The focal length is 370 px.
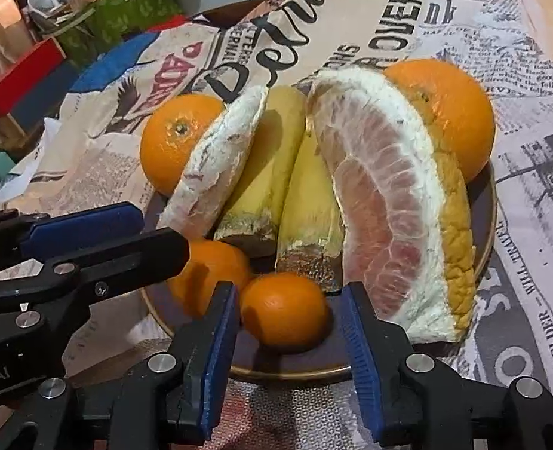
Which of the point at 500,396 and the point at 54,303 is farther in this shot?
the point at 54,303

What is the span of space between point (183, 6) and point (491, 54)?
1669 millimetres

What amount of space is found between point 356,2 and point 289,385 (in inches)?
16.61

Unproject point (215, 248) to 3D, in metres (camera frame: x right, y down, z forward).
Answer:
(-0.025, 0.010, 0.154)

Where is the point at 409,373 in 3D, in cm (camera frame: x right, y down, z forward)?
(2.9, 3.3, 7.3)

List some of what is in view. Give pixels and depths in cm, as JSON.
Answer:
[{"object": "dark plate", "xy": [489, 197], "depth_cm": 14.9}]

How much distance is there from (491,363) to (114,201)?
25.1cm

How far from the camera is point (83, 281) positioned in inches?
3.98

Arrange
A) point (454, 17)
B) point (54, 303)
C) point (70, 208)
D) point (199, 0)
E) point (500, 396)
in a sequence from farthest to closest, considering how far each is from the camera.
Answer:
1. point (199, 0)
2. point (454, 17)
3. point (70, 208)
4. point (54, 303)
5. point (500, 396)

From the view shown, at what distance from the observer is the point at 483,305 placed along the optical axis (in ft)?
0.44

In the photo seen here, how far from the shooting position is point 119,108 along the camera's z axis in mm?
360

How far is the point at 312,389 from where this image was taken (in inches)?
5.34

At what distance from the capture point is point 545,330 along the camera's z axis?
114 mm

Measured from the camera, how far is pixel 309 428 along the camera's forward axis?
125 millimetres

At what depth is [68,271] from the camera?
9.8 centimetres

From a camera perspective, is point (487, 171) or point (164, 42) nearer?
point (487, 171)

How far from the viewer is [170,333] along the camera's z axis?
15.8 centimetres

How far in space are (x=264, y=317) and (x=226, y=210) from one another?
0.06 m
